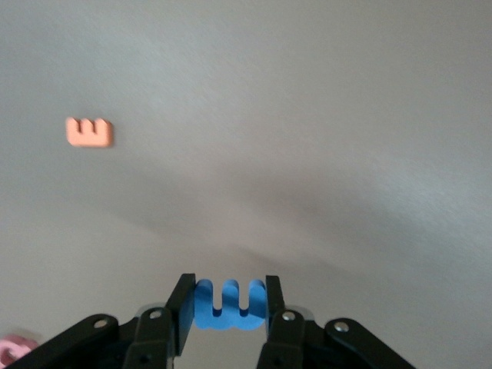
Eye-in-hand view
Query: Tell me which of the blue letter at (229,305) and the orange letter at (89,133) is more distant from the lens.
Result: The orange letter
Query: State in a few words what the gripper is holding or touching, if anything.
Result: A blue letter-shaped piece
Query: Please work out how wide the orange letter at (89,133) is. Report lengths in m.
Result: 0.021 m
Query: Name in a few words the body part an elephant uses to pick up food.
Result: Its trunk
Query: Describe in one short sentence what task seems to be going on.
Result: A robot gripper is picking up or placing toy letters on a plain surface.
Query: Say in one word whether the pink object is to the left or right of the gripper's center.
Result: Left
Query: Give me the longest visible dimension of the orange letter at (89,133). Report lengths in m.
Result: 0.036 m
